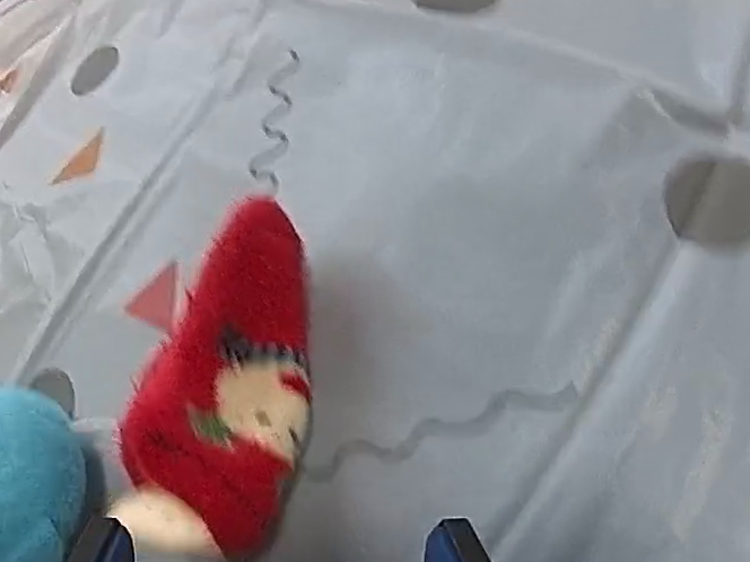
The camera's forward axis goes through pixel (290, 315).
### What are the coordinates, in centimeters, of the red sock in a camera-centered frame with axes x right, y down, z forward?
(-1.6, 2.0, 17.8)

